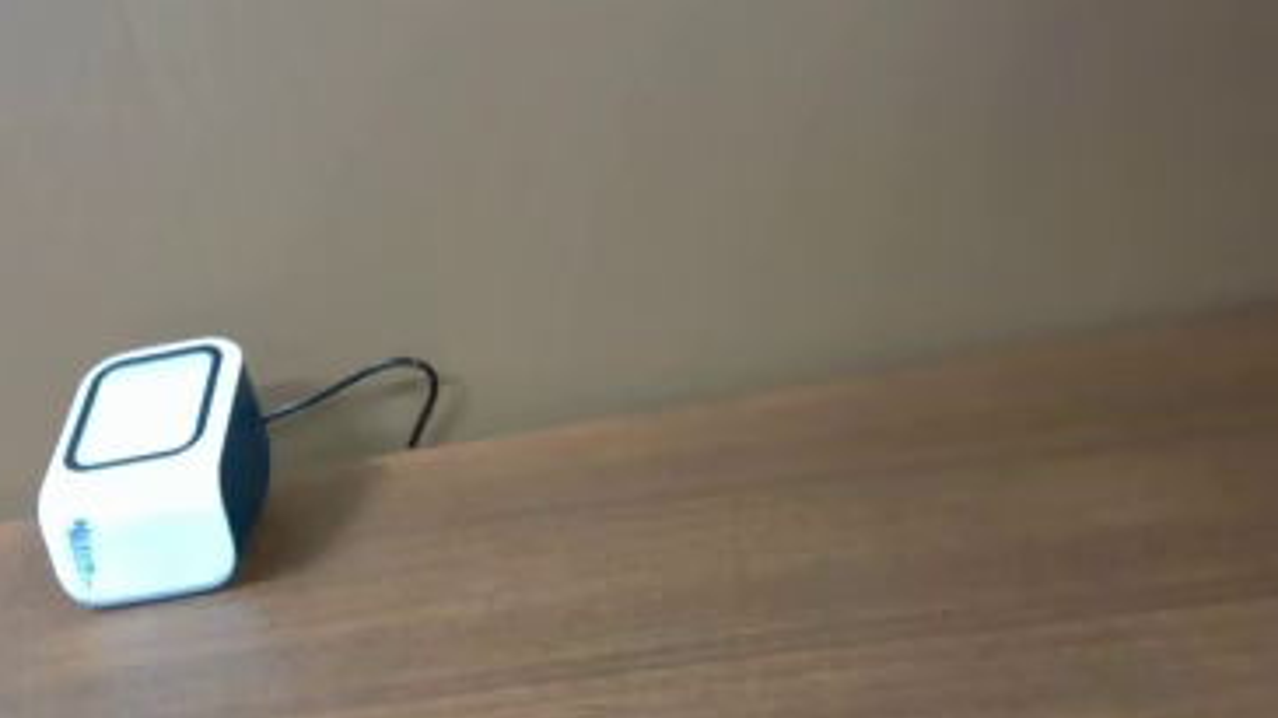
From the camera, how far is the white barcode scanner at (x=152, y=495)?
0.521 meters.
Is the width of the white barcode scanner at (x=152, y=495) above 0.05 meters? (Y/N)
Y.
